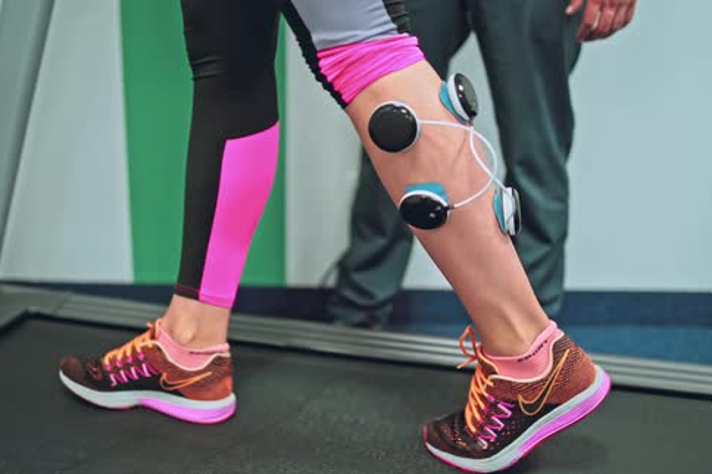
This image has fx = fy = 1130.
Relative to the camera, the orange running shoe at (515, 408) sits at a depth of 1.49m.
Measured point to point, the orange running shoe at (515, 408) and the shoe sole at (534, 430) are 0.04m apart.
